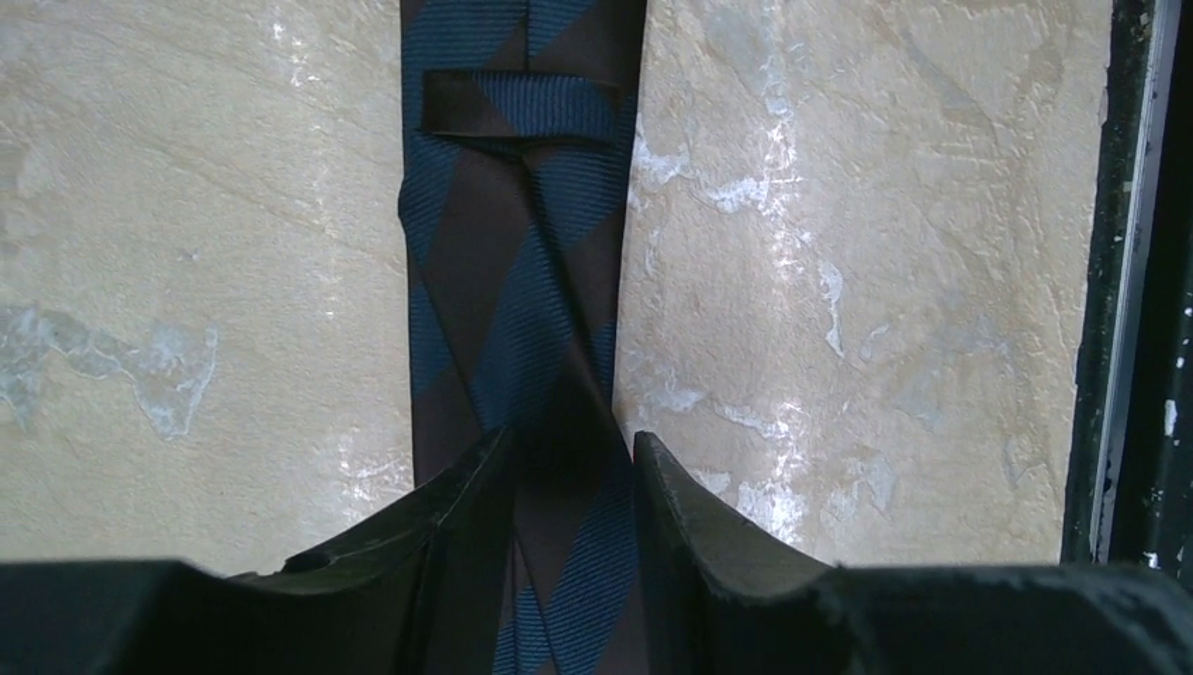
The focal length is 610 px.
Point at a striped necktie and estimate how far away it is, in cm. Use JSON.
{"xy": [519, 69], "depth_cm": 14.3}
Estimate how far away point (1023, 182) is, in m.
0.159
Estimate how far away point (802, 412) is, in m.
0.167
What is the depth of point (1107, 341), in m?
0.168
